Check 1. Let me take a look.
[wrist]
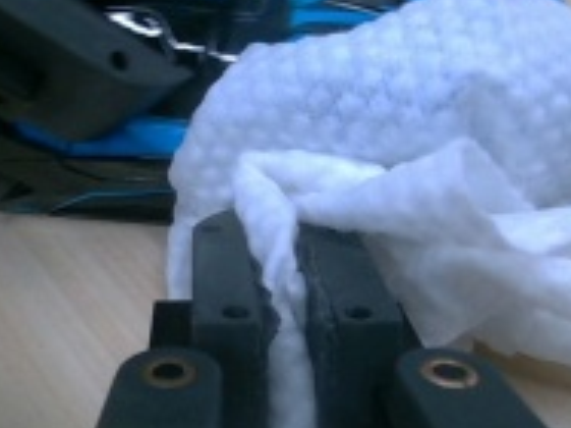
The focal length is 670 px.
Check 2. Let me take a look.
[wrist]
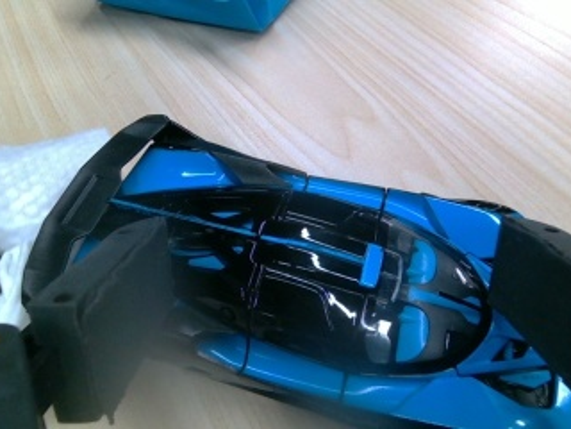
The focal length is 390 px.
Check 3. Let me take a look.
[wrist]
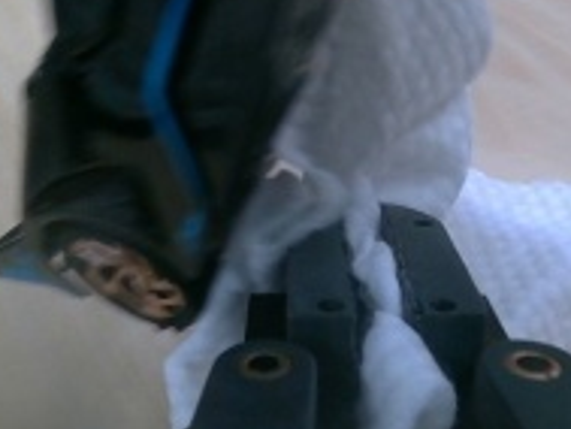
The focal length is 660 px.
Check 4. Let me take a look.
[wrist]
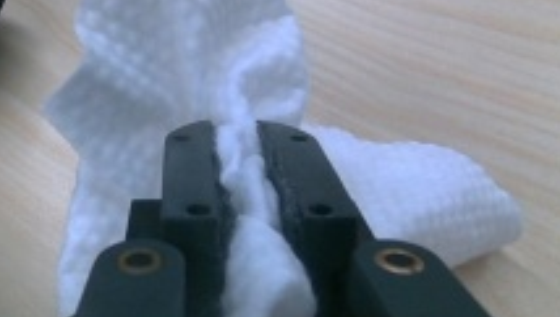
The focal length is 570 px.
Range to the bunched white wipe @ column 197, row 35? approx. 11.4 centimeters
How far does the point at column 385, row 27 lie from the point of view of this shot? approx. 20.4 centimeters
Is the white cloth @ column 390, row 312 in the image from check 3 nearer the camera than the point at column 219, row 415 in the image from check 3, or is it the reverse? the point at column 219, row 415 in the image from check 3
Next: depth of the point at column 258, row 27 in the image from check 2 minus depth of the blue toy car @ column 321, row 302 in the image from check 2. approx. 10.2 centimeters
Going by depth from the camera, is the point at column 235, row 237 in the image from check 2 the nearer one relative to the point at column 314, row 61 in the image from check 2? yes
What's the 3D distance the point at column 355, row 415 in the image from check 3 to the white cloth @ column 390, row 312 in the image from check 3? approx. 1.5 centimeters
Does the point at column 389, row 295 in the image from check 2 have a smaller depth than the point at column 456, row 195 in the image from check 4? yes
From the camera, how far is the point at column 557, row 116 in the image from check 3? approx. 16.0 centimeters
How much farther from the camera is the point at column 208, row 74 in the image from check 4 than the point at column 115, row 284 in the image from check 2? 4.9 centimeters
